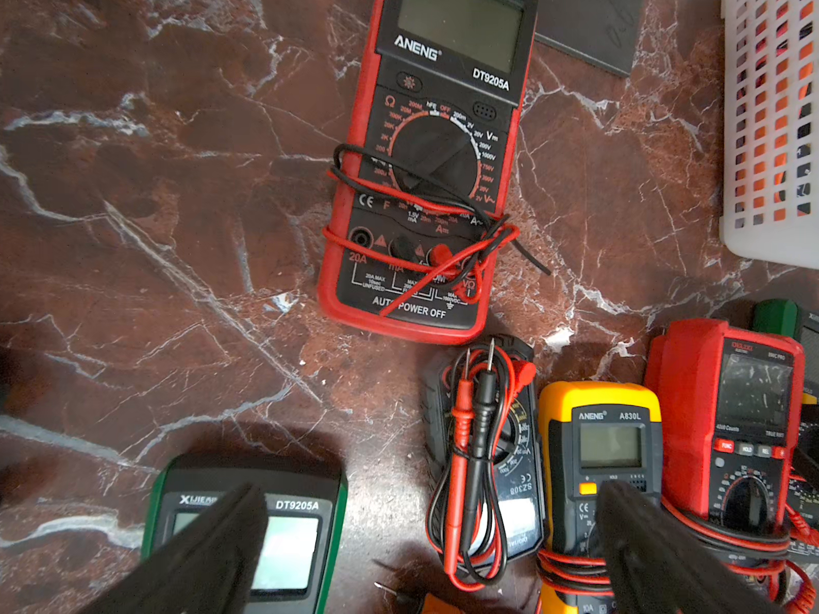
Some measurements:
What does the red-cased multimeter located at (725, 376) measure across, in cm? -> The width across the red-cased multimeter located at (725, 376) works out to 8.6 centimetres.
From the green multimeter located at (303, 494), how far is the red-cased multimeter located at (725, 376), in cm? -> The direct distance between the green multimeter located at (303, 494) and the red-cased multimeter located at (725, 376) works out to 24.5 centimetres.
